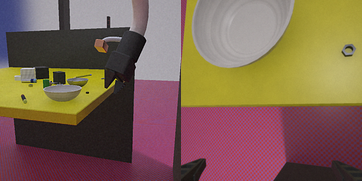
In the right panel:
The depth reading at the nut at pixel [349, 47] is 12.9cm.
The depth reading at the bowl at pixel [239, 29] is 17.1cm.
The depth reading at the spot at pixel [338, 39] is 13.6cm.
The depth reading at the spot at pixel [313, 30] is 14.5cm.
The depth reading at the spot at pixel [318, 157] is 73.1cm.
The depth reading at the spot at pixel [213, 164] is 93.0cm.
